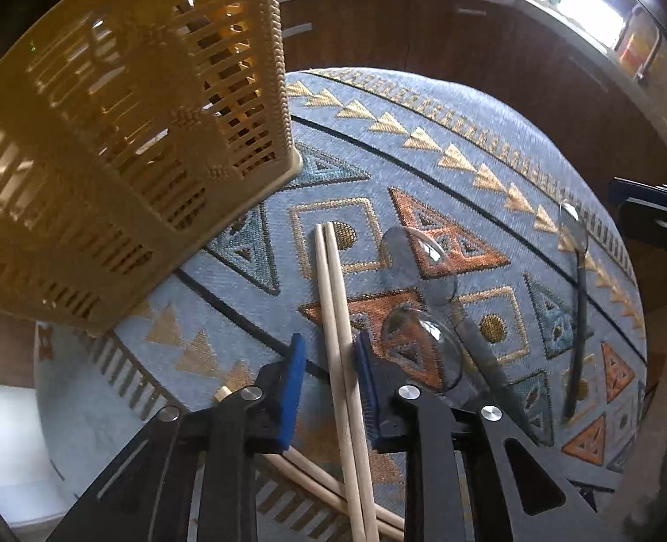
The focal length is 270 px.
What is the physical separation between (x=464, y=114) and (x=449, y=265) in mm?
144

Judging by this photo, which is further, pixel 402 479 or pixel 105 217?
pixel 402 479

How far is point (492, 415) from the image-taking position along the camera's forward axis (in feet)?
0.20

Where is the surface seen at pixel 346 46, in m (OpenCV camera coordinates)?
(0.019, -0.318, 0.289)

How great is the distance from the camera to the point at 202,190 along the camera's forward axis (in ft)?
0.38

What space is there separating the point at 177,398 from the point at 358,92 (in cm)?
24.7

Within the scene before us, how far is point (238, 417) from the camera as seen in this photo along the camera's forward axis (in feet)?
0.21

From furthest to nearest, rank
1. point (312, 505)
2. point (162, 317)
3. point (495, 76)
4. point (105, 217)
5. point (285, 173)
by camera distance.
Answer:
point (495, 76) > point (285, 173) > point (162, 317) > point (312, 505) > point (105, 217)

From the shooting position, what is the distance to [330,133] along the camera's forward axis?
170 millimetres

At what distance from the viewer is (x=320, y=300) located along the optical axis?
0.441 feet

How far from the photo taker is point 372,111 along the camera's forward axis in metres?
0.18

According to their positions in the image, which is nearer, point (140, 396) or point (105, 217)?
point (105, 217)

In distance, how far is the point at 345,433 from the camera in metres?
0.11

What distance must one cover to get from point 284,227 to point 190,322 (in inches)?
2.91

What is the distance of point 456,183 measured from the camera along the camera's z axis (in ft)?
0.52

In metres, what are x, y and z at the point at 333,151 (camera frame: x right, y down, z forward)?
(0.000, -0.078, 0.165)

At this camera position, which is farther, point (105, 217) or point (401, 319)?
point (401, 319)

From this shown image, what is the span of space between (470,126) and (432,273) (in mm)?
138

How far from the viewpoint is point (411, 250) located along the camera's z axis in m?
0.14

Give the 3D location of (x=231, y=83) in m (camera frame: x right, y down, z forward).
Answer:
(-0.038, -0.071, 0.080)

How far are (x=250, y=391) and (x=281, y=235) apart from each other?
0.09 m

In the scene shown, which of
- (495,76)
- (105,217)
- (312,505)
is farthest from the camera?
(495,76)

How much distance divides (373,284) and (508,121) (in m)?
0.21
